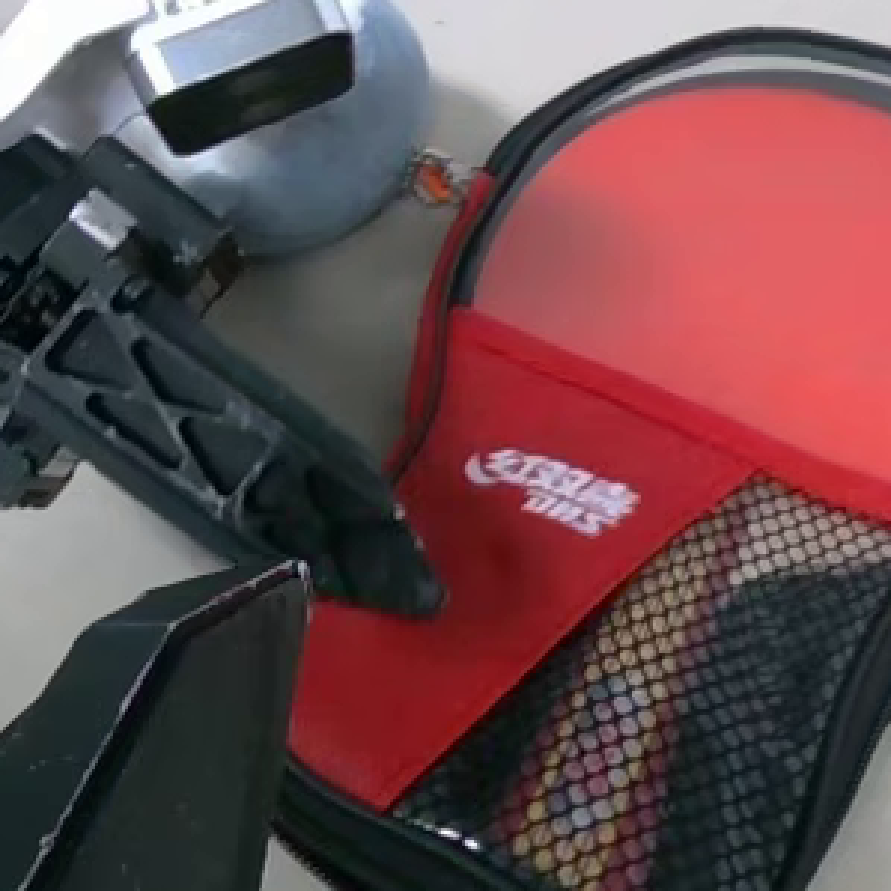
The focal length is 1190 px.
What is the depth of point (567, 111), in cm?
33.7
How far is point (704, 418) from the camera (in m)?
0.27
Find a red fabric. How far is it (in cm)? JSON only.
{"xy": [528, 555], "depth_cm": 25.0}
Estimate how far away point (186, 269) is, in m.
0.20
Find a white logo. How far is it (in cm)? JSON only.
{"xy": [582, 502], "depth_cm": 25.8}
